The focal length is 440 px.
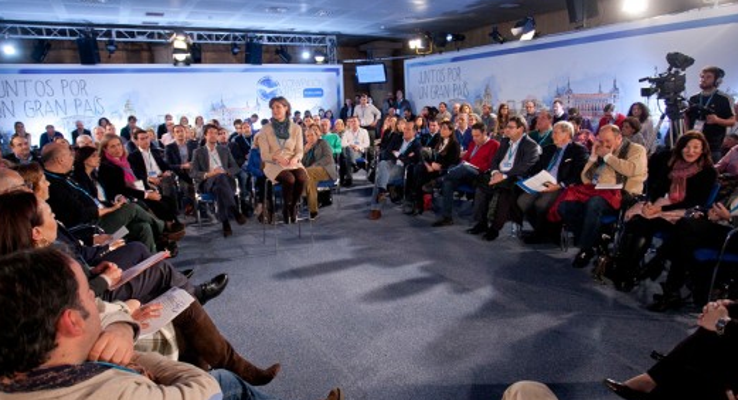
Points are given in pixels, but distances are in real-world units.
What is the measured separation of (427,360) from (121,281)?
67.1 inches

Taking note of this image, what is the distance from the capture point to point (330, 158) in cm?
573

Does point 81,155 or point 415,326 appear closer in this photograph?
point 415,326

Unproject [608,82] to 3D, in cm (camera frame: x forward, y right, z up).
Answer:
(738, 398, 194)

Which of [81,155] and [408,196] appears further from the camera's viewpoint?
[408,196]

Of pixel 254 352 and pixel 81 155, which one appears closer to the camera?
pixel 254 352

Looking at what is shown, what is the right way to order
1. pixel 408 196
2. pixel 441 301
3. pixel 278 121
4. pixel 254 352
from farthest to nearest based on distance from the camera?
1. pixel 408 196
2. pixel 278 121
3. pixel 441 301
4. pixel 254 352

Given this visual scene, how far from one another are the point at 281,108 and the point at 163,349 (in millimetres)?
3450

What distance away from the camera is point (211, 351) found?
2190 millimetres

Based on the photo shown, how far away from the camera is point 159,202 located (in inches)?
196

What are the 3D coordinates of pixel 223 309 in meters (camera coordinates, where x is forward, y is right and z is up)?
(3.39, -1.13, -0.85)

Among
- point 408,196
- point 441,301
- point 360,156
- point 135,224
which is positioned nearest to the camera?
point 441,301

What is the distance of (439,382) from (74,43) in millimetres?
13773

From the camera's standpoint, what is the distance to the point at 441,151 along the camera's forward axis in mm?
5964

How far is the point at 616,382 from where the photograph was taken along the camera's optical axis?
7.17ft

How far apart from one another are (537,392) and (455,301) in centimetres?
197

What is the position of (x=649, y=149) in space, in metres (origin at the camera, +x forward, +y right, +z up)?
(6.15, 3.90, 0.69)

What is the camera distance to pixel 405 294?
3.54m

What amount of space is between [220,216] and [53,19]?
7.09 metres

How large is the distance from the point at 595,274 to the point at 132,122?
30.2 feet

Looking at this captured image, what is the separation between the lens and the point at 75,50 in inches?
472

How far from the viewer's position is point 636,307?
315 centimetres

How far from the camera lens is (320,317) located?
322 cm
